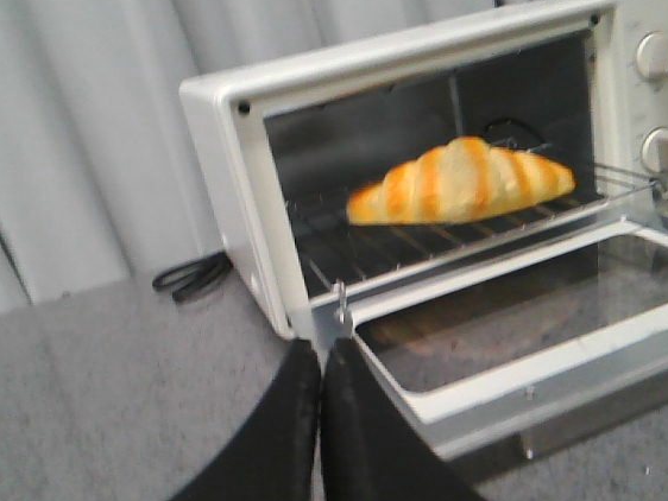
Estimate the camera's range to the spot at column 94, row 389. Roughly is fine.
45 cm

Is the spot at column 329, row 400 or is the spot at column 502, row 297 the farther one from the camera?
the spot at column 502, row 297

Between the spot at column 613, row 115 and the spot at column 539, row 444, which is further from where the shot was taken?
the spot at column 613, row 115

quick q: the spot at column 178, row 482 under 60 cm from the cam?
yep

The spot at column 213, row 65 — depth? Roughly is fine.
66 cm

